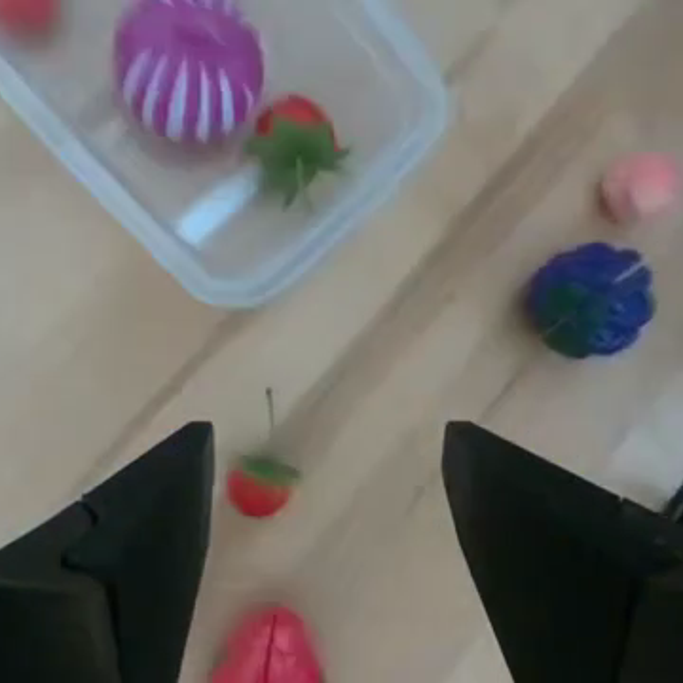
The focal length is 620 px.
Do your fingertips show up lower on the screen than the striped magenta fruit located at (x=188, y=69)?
Yes.
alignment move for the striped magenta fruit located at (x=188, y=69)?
Shift it 42 mm to the left and 74 mm up.
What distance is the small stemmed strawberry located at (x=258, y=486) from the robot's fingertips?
137 mm away.
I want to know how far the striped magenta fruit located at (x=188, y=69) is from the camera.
Somewhere near 211 mm.
